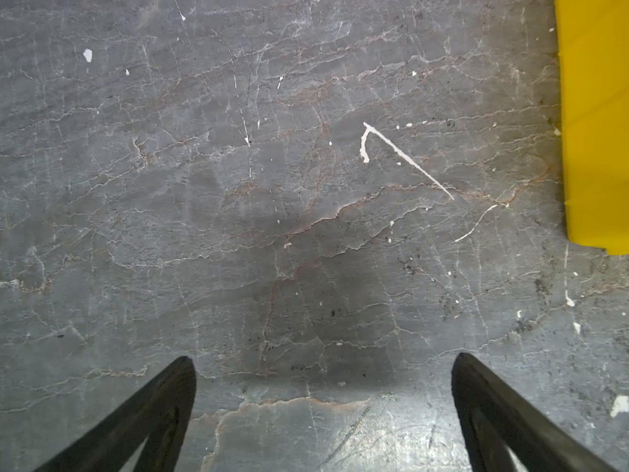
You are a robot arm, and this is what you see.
When point (172, 81) and point (377, 378) are compared by camera distance, the farther is point (172, 81).
Weighing point (202, 44) against point (375, 185) for camera distance, the nearer is point (375, 185).
From the viewpoint of this photo, point (357, 235) is 6.1 inches away.
